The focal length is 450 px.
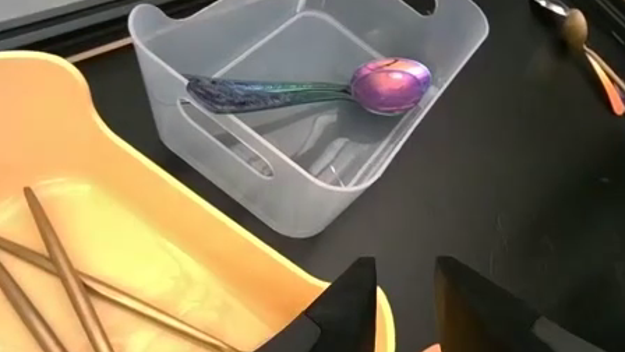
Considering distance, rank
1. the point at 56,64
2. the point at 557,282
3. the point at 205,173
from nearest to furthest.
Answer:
the point at 56,64 < the point at 205,173 < the point at 557,282

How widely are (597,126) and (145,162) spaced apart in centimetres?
40.6

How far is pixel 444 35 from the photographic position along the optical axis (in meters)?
0.325

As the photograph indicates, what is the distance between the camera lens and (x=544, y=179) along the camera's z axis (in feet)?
1.172

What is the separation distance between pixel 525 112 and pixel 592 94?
0.107 meters

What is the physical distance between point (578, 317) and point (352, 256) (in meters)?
0.173

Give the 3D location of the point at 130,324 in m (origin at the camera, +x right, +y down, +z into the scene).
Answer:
(-0.087, 0.071, 0.223)

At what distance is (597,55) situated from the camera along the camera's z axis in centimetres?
47.0

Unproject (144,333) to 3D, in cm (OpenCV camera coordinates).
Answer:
(-8.0, 7.6, 22.2)

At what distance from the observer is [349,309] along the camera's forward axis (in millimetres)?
74

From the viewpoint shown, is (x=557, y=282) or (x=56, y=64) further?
(x=557, y=282)

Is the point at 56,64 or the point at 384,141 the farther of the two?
the point at 384,141

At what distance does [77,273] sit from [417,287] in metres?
0.188

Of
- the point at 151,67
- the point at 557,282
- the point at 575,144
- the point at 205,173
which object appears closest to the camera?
the point at 151,67

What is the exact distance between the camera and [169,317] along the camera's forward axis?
225 millimetres

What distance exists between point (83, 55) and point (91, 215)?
0.114m

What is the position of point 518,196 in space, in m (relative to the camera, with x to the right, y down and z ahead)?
(0.162, 0.016, 0.339)

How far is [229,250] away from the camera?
8.78 inches

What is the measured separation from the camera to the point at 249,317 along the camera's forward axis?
0.777 feet

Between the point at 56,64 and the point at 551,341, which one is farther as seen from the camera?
the point at 56,64

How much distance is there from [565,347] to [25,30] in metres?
0.314

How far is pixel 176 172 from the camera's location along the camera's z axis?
27.8 centimetres

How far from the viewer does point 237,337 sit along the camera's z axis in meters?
0.231
